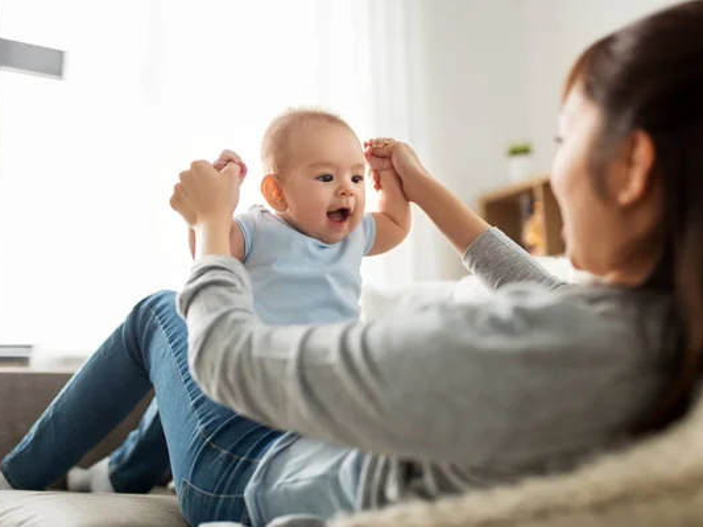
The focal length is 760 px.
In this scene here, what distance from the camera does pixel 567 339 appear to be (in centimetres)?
61

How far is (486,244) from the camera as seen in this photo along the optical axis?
1.24 metres

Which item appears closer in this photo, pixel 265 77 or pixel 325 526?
pixel 325 526

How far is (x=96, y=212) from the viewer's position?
2.70 metres

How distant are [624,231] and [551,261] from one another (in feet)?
5.74

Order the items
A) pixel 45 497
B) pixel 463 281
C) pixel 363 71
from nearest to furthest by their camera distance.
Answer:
pixel 45 497 → pixel 463 281 → pixel 363 71

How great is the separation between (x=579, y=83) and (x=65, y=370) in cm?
155

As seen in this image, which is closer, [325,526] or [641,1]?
[325,526]

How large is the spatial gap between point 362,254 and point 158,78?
1.73 metres

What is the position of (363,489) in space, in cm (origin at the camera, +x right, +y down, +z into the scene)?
(1, 22, 74)

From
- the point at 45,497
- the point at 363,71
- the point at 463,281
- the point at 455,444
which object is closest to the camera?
the point at 455,444

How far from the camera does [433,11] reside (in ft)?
12.0

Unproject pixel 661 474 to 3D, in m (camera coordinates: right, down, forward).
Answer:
(0.22, 0.15, 0.54)

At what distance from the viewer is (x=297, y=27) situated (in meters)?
3.14

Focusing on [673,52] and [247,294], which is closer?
[673,52]

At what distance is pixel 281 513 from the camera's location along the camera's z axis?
0.84m

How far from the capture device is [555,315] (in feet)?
2.04

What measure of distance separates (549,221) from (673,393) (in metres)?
2.64

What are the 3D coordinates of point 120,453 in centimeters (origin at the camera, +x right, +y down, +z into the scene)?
(-46, 38, 153)

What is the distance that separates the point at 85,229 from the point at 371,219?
1557 millimetres

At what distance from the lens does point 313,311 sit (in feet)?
4.19

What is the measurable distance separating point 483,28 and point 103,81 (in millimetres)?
1966

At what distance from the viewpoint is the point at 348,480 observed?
0.78m
